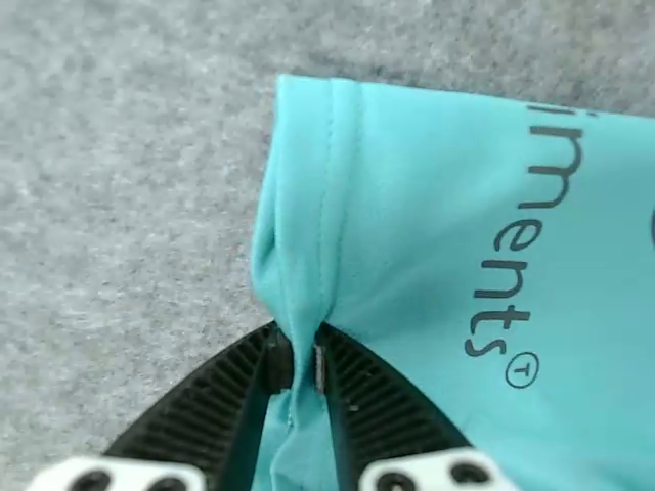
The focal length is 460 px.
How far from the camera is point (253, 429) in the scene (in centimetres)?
9.5

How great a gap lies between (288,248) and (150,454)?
2.06 inches

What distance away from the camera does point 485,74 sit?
112 millimetres

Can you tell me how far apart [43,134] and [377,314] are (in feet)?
0.317

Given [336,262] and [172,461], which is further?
[336,262]

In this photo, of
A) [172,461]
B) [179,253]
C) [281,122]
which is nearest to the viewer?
[172,461]

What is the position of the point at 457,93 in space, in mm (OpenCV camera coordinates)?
(34, -36, 112)

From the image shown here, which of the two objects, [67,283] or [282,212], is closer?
[282,212]

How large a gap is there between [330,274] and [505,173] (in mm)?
48

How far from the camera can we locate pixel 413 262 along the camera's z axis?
116mm

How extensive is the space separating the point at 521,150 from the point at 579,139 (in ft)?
0.042

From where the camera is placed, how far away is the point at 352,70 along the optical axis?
11.1 cm

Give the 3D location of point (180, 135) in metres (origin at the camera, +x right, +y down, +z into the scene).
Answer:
(-0.034, -0.027, 0.118)

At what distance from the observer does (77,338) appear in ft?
0.467

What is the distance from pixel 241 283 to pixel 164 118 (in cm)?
5.0

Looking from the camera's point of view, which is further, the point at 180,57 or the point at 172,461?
the point at 180,57

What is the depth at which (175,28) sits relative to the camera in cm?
10.8

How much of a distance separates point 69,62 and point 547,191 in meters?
0.117

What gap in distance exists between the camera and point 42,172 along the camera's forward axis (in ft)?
0.402

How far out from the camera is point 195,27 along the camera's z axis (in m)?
0.108

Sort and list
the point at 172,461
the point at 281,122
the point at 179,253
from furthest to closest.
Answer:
the point at 179,253 → the point at 281,122 → the point at 172,461

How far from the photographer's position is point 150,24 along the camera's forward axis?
0.108 meters

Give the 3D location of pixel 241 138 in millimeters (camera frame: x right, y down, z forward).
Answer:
(-19, -26, 118)
